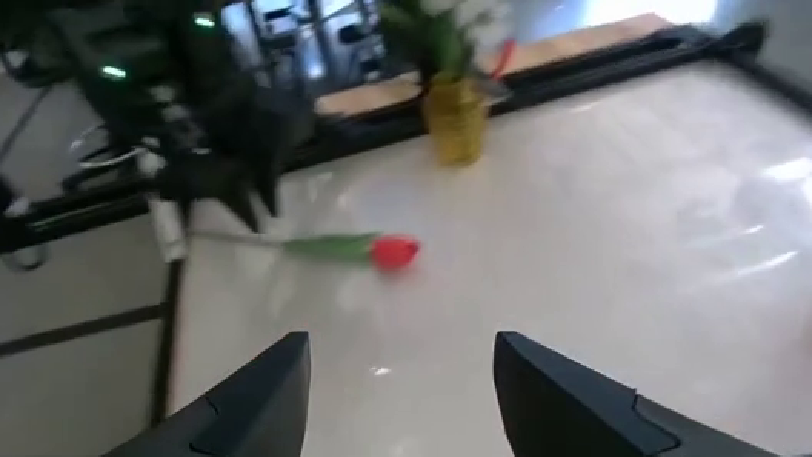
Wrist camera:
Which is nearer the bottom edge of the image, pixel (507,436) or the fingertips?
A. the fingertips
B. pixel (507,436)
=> B
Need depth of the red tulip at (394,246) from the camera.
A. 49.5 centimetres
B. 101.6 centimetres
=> A
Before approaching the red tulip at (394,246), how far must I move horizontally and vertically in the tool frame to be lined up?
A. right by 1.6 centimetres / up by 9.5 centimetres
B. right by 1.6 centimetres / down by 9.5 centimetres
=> B
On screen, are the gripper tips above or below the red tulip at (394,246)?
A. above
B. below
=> B
